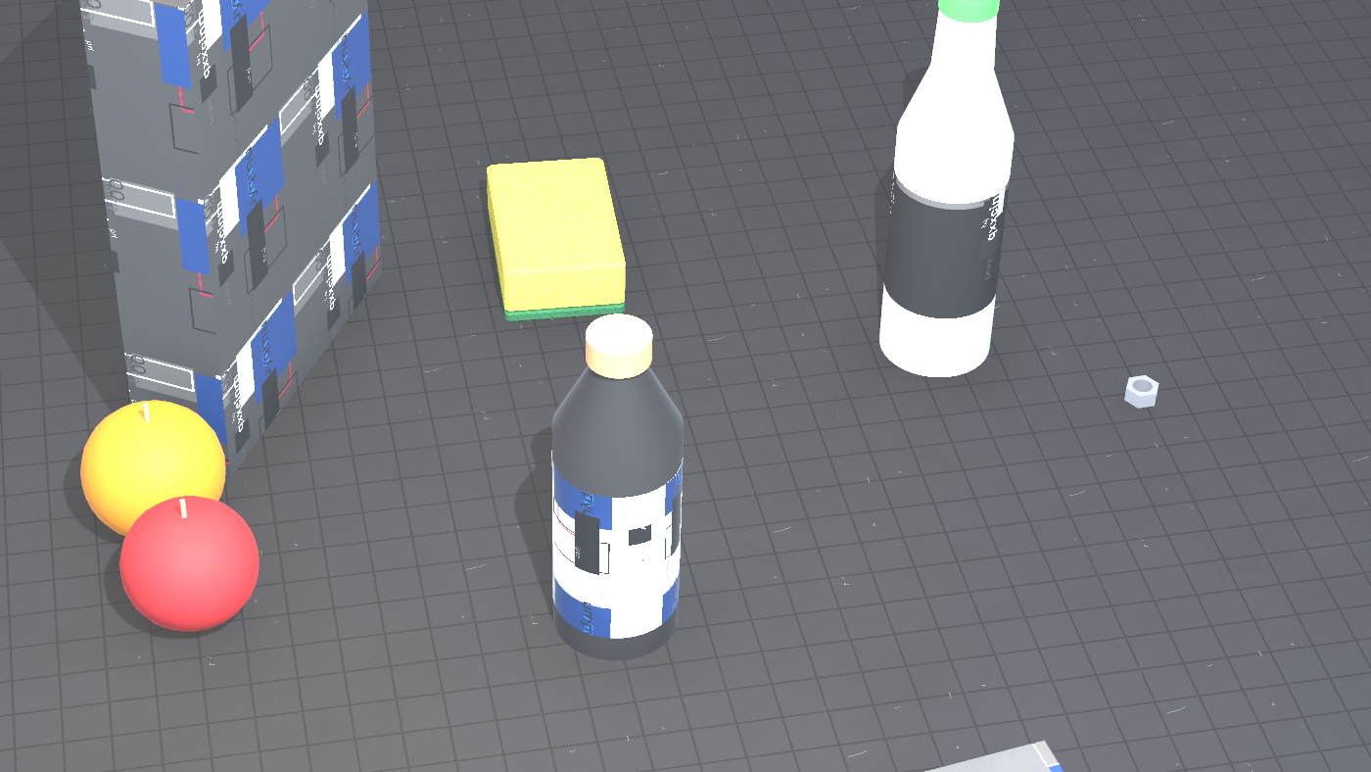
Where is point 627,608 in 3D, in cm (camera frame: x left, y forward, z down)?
(2.7, 137.1, 10.5)

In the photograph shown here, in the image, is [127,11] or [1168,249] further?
[1168,249]

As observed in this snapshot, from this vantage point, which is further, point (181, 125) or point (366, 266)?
point (366, 266)

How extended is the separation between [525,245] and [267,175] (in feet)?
0.63

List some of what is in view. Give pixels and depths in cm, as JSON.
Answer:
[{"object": "sponge", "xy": [555, 239], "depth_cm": 159.0}]

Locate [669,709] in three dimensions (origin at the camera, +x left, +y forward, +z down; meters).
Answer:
(0.008, 1.369, 0.152)

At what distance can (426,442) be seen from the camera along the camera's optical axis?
1.51 metres

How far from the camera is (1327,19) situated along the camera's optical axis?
6.053 ft

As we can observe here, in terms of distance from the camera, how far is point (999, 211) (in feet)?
4.94

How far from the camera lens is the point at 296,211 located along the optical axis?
1.48 meters

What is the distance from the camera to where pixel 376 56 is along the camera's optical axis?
70.32 inches

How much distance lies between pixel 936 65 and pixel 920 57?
0.34 metres

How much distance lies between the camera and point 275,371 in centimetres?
150.8

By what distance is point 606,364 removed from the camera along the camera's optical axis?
1297 millimetres

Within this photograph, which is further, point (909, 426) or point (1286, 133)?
point (1286, 133)

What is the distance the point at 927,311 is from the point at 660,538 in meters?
0.25

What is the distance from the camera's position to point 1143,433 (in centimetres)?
153.1

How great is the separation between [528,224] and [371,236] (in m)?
0.09
